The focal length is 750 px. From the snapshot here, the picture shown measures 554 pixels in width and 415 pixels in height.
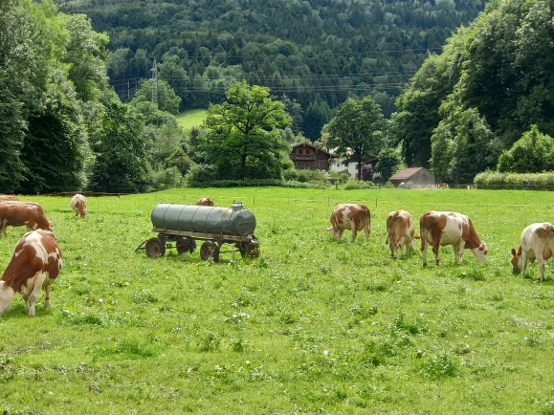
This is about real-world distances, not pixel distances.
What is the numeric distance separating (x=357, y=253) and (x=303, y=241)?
16.5 ft

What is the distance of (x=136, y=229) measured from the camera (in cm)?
3756

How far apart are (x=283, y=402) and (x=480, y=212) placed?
47.6 m

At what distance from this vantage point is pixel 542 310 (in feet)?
62.3

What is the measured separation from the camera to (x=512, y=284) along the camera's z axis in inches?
902

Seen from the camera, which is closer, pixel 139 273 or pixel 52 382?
pixel 52 382

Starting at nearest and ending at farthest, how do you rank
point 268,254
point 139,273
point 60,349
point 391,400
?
1. point 391,400
2. point 60,349
3. point 139,273
4. point 268,254

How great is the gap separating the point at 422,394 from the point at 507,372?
221 centimetres

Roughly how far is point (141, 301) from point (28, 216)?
46.6ft

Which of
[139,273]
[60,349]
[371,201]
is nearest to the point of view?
[60,349]

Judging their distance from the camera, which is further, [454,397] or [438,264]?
[438,264]

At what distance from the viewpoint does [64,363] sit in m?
12.8

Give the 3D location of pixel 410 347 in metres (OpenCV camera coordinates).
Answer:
(2.57, 2.70, 14.72)

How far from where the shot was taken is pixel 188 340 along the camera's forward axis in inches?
584

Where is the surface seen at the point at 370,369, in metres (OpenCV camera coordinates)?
(1.61, 2.80, 13.14)

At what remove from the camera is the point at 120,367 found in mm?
12765

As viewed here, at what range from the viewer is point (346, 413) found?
425 inches

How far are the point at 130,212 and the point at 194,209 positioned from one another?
23.5 metres

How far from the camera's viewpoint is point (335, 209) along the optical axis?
34.4m

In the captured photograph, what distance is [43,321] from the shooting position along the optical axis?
16.2 metres

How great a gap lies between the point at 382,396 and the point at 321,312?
661cm

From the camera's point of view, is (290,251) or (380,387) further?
(290,251)

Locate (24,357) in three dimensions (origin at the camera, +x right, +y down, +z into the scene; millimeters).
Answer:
(-4512, 2679, 13185)
